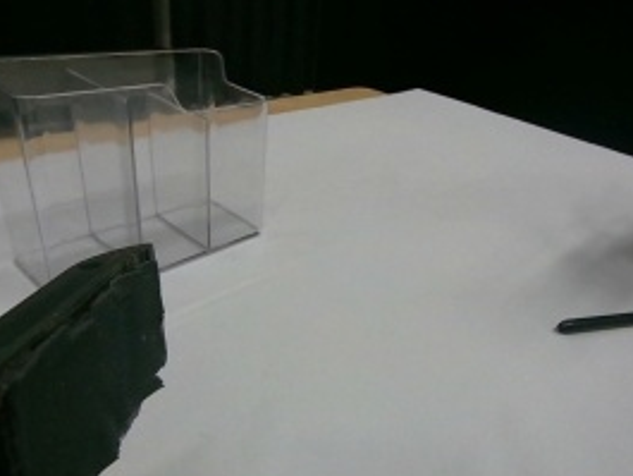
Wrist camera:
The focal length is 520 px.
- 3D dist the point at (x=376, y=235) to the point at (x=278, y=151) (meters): 0.16
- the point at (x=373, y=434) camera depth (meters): 0.21
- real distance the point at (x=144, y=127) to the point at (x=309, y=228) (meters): 0.13
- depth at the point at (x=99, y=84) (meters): 0.26
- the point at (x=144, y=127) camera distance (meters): 0.25
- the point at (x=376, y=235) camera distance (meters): 0.35
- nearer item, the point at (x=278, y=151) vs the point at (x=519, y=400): point at (x=519, y=400)
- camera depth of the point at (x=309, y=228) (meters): 0.35
